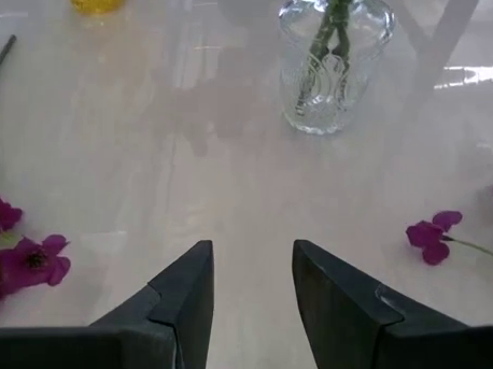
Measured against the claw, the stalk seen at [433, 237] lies right.
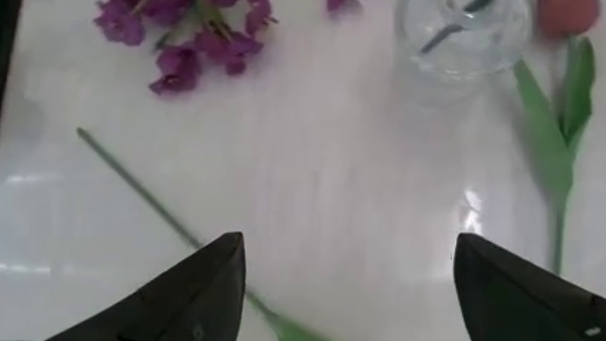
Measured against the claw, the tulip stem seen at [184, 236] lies left.
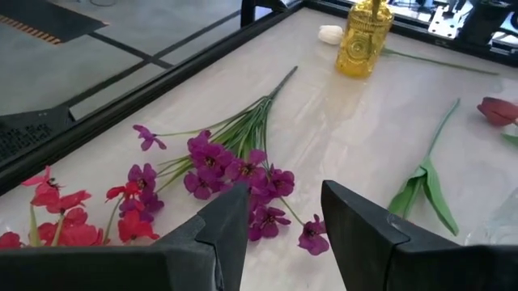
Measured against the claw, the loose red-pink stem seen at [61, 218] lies left.
